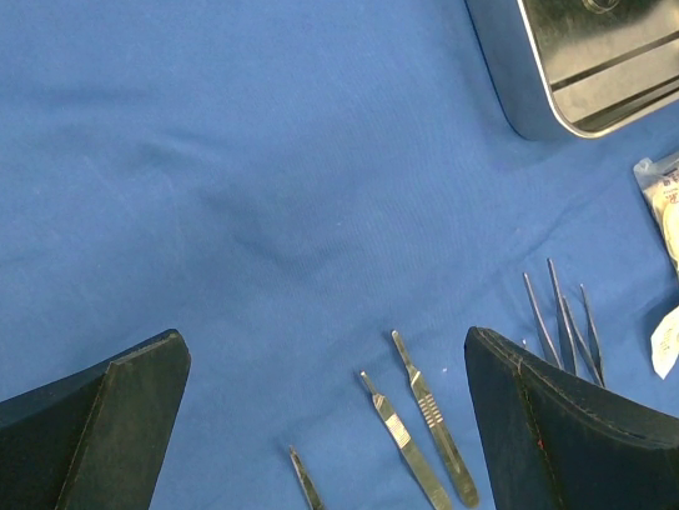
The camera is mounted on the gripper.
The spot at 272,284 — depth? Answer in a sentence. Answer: From the lens, the spot at 272,284 is about 25.4 cm away.
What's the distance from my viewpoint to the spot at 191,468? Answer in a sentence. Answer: The spot at 191,468 sits 24.1 cm from the camera.
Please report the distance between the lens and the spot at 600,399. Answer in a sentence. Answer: From the lens, the spot at 600,399 is about 8.7 cm away.
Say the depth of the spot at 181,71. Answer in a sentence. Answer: The camera is separated from the spot at 181,71 by 23.9 cm.
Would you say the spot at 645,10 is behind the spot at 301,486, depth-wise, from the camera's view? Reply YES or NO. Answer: YES
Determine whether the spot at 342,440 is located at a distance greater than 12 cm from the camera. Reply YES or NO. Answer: YES
